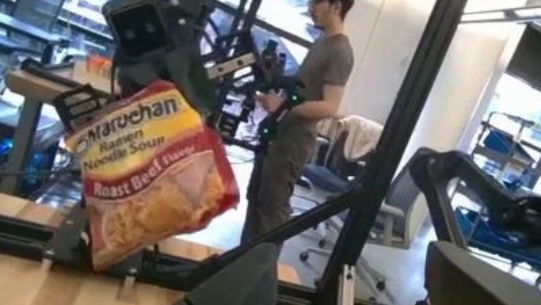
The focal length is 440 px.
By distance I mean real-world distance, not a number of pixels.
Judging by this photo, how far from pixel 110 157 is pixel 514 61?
508.9 cm

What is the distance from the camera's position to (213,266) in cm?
66.6

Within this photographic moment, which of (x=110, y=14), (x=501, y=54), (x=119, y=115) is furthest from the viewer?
(x=501, y=54)

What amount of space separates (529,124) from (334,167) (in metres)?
2.54

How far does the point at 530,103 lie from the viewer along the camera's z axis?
4.53 m

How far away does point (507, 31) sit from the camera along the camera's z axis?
4139 millimetres

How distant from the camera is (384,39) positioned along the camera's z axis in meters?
4.39

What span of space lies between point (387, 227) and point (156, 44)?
2.69 meters

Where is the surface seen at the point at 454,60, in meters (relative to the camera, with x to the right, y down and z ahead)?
(1.806, -0.903, 4.201)

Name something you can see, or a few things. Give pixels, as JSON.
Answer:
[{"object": "person", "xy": [316, 88]}]

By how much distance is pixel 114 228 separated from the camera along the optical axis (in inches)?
12.56

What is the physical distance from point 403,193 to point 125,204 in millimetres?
2841

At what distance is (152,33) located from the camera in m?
0.42

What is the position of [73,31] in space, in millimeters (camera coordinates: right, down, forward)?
(-1660, -1018, 4026)

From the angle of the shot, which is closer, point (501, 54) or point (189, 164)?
point (189, 164)

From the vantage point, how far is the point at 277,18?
13.898ft

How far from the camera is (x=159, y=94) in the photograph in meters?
0.34

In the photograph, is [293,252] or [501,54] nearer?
[293,252]
